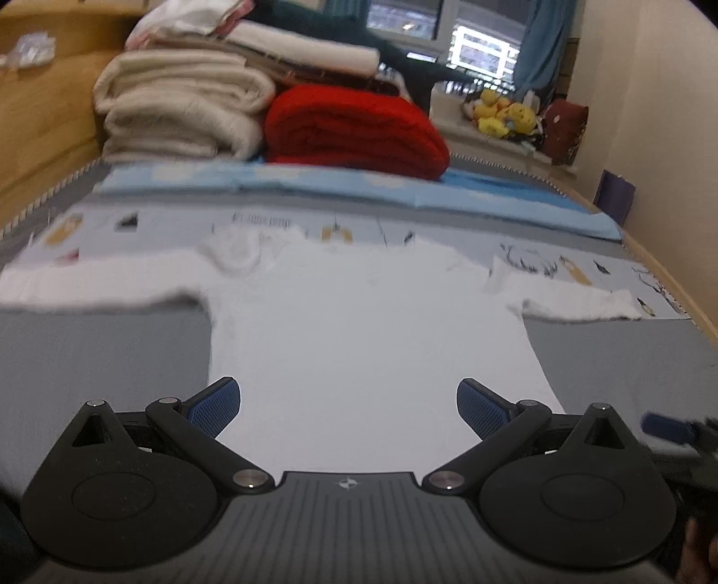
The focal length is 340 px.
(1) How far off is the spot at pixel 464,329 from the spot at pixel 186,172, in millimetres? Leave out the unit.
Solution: 727
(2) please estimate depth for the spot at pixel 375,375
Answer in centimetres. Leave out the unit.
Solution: 40.1
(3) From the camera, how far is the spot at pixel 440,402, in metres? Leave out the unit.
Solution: 0.385
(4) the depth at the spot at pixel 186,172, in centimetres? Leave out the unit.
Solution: 72.0
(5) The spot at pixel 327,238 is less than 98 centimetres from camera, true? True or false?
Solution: true
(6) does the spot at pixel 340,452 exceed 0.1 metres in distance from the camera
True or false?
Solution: true
